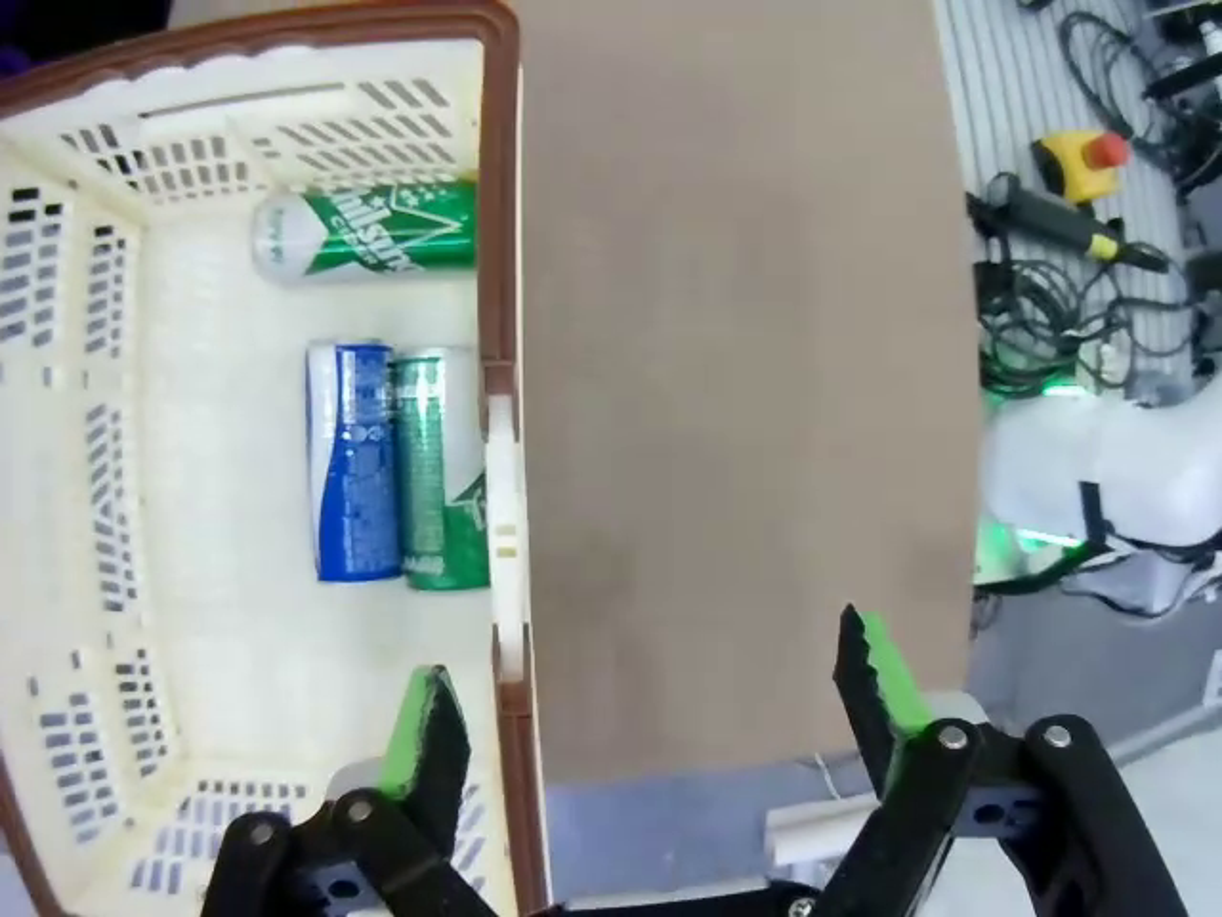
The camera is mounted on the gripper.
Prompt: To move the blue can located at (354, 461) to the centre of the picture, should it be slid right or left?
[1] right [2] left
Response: [1] right

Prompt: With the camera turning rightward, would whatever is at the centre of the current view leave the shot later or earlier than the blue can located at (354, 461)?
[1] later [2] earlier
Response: [1] later

